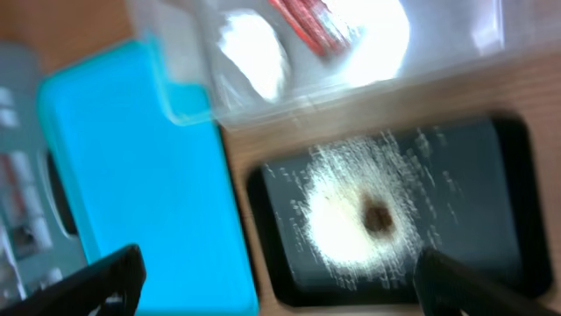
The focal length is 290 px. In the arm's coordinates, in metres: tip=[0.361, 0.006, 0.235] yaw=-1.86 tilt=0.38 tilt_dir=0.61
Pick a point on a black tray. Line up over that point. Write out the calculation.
Black tray: at (495, 241)
Where the gripper would land: (343, 148)
Error right in the image: about 0.158 m
Error up in the image: about -0.086 m
Image right, in the arm's axes = (cos(yaw), sin(yaw)) = (cos(-1.86), sin(-1.86)) = (-0.285, -0.958)
Image up, in the arm's axes = (-sin(yaw), cos(yaw)) = (0.958, -0.285)
Move = error right * image right + error up * image up = 0.158 * (-0.285, -0.958) + (-0.086) * (0.958, -0.285) = (-0.127, -0.127) m
Target = tip + move = (0.361, 0.006) + (-0.127, -0.127) = (0.234, -0.121) m
Length of the move = sqrt((-0.127)^2 + (-0.127)^2) = 0.180 m
Already lined up (within 0.02 m)? 0.180 >= 0.02, so no
